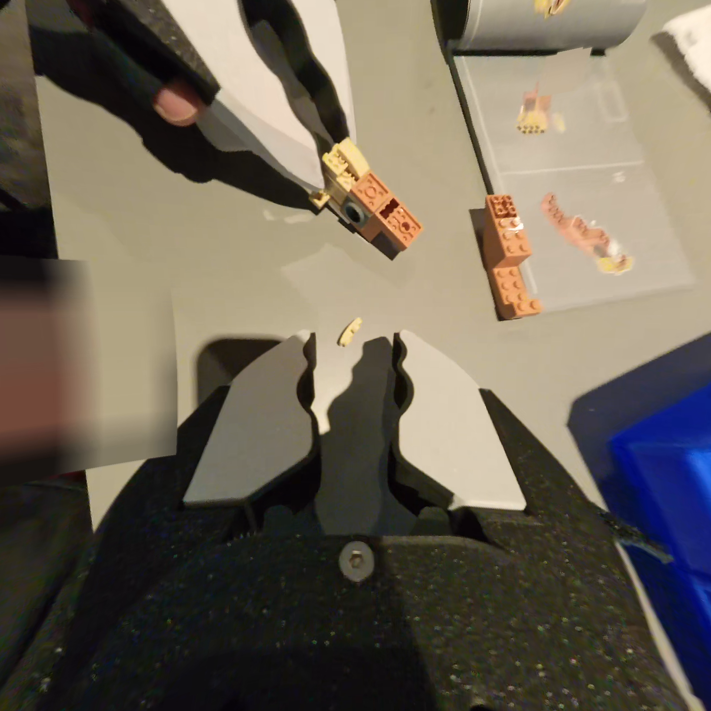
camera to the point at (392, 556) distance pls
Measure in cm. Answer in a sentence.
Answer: The z-distance from the camera to the point at (392, 556) is 5.0 cm.
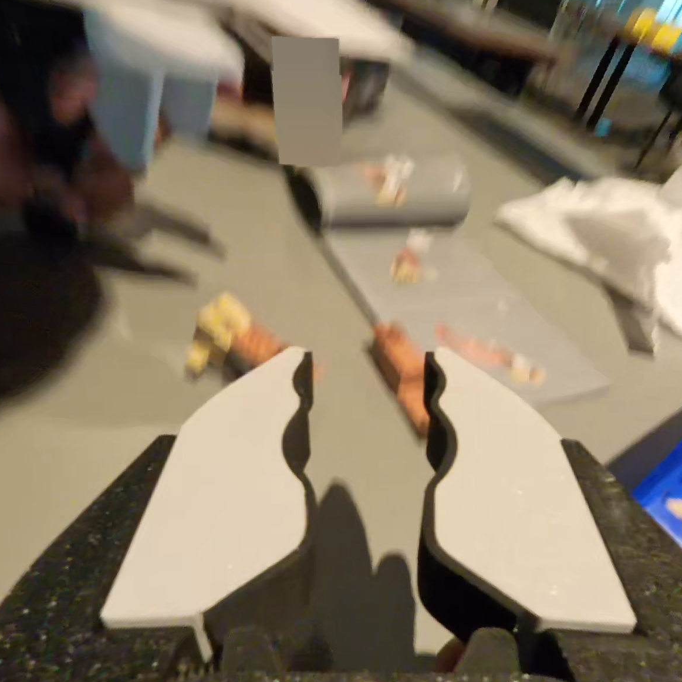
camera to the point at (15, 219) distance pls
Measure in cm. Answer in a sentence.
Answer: The z-distance from the camera to the point at (15, 219) is 30.0 cm.
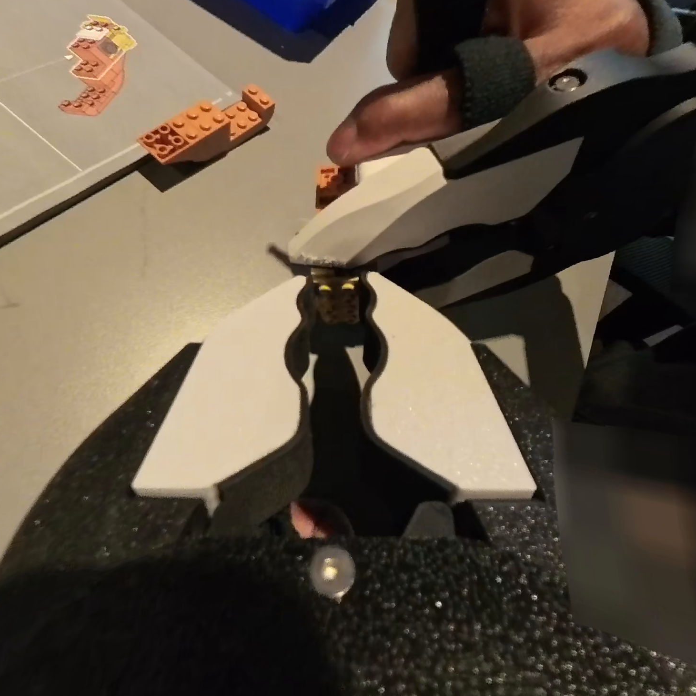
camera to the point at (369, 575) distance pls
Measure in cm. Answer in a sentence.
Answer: The z-distance from the camera to the point at (369, 575) is 5.2 cm.
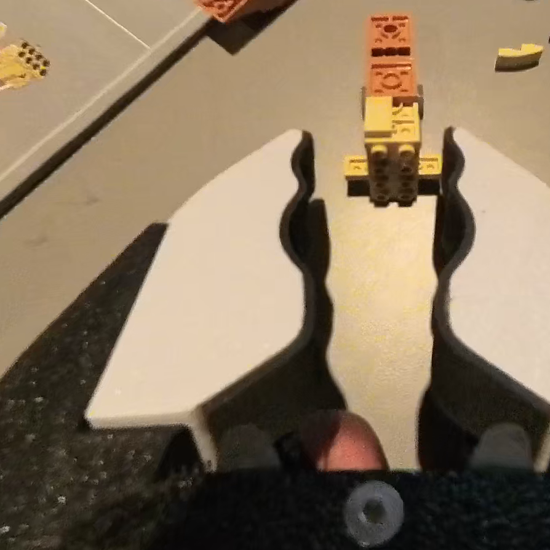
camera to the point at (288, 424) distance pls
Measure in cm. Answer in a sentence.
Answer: The z-distance from the camera to the point at (288, 424) is 8.2 cm.
